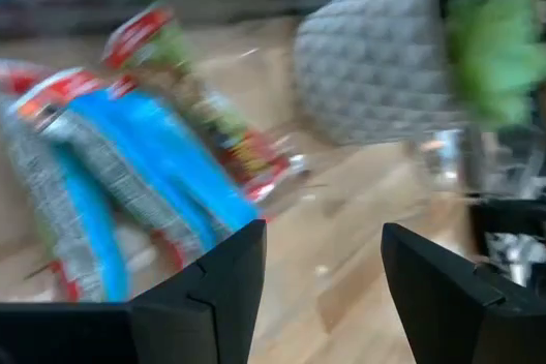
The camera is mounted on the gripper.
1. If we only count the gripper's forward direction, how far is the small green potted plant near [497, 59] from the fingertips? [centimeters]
about 11.3 cm
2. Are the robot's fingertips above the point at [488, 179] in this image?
no
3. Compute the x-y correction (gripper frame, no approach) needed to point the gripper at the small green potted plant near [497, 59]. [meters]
right 0.106 m and up 0.056 m
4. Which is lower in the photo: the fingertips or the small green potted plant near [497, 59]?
the fingertips
